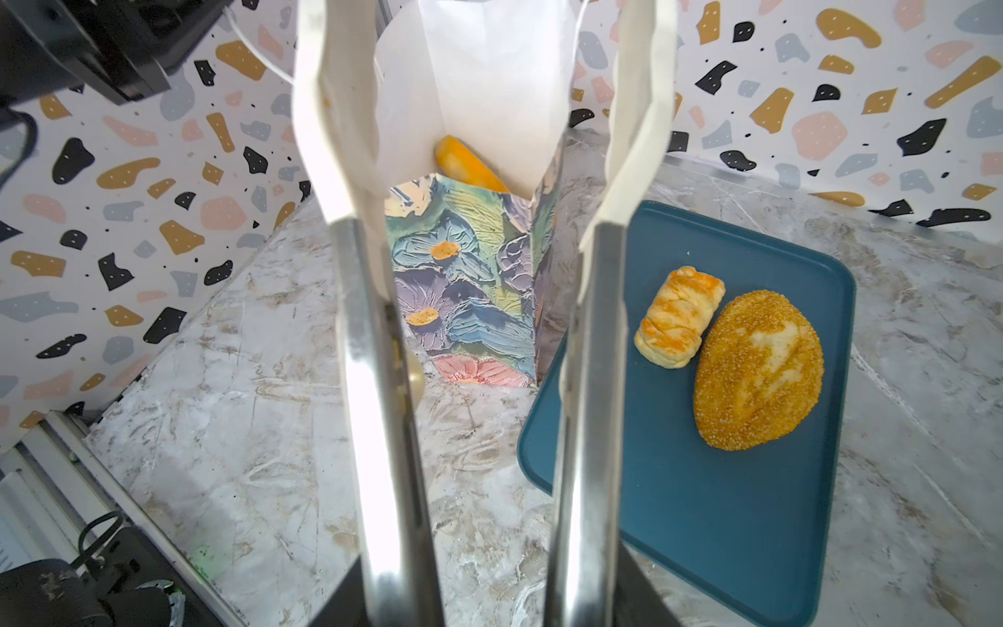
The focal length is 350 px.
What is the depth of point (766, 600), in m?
0.295
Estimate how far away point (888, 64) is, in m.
0.375
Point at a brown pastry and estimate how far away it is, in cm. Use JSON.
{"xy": [760, 369], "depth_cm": 32.3}
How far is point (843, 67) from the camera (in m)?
0.394
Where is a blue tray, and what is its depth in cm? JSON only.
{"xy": [722, 514], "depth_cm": 32.5}
